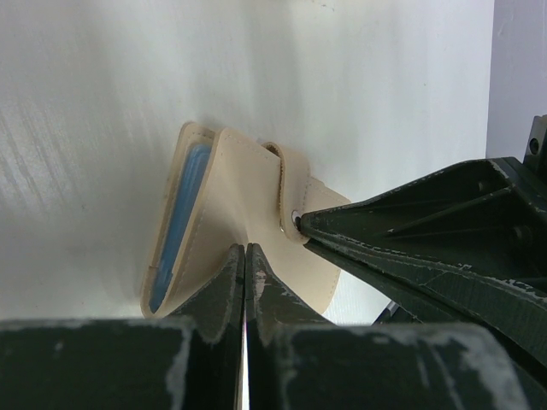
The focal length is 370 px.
Can you tell how far the spot at pixel 408,19 is from the camera?
=> 27.5 centimetres
Checking: how far is the spot at pixel 26,308 from the spot at pixel 342,22?
=> 20.5 centimetres
Say the depth of the spot at pixel 92,158.
=> 11.6 centimetres
Can you tell how much farther the camera is from the spot at pixel 155,258 than from the spot at pixel 261,296?
=> 4.9 centimetres
Which is farther away in this picture, the spot at pixel 31,208 or the spot at pixel 342,22?
=> the spot at pixel 342,22
